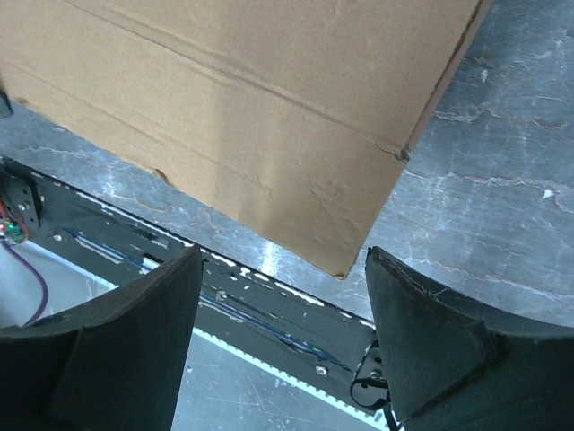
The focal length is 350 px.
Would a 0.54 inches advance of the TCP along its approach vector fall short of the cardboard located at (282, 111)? Yes
